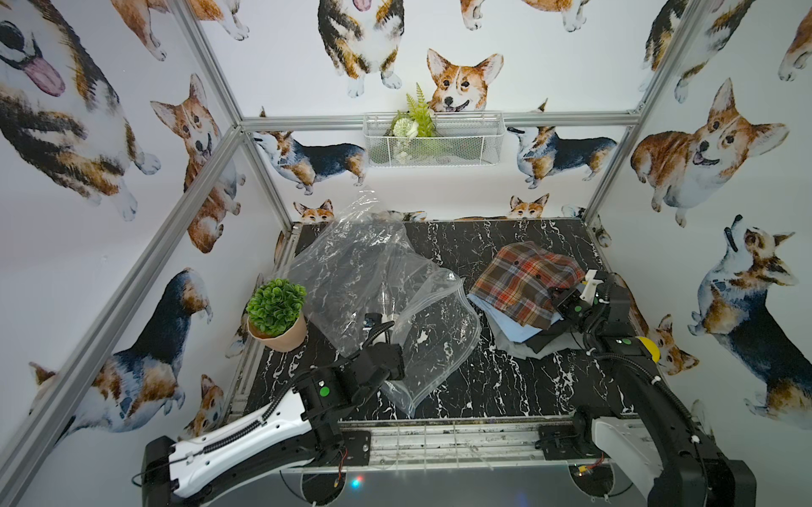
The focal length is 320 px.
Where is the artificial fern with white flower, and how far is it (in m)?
(418, 121), 0.833 m
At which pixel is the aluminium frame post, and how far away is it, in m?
(681, 30), 0.785 m
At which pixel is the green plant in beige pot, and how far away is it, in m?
(276, 320), 0.825 m
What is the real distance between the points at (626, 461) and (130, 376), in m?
0.902
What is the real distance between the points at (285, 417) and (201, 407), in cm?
45.4
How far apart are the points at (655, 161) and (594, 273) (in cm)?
44.2
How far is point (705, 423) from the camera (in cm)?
77.4
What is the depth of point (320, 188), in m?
1.138
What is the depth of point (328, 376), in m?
0.547
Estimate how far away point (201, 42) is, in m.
0.764
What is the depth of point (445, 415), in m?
0.804
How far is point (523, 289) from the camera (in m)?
0.868
